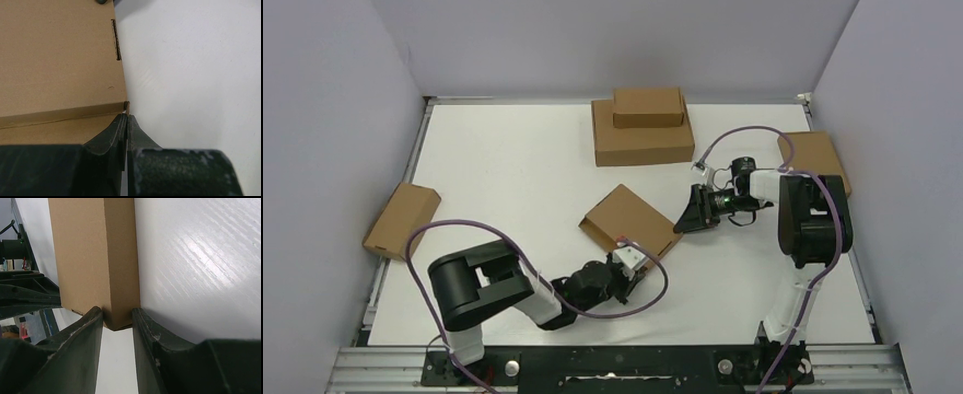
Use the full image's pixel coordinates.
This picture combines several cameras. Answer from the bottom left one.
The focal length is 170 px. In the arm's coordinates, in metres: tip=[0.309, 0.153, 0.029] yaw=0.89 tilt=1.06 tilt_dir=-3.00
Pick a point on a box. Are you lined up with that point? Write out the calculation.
Box: pixel (91, 241)
Going straight down, the gripper lands at: (118, 310)
Error right in the image ~ -0.030 m
Error up in the image ~ 0.058 m
Image right, in the arm's axes = (cos(yaw), sin(yaw)) = (cos(0.89), sin(0.89)) = (0.629, 0.777)
Image up, in the arm's axes = (-sin(yaw), cos(yaw)) = (-0.777, 0.629)
Move = error right * image right + error up * image up = -0.030 * (0.629, 0.777) + 0.058 * (-0.777, 0.629) = (-0.064, 0.013) m
Goal = tip + move = (0.309, 0.153) + (-0.064, 0.013) = (0.245, 0.166) m
Length of the move = sqrt((-0.064)**2 + 0.013**2) = 0.065 m
Lined up (within 0.02 m)? 0.065 >= 0.02, so no
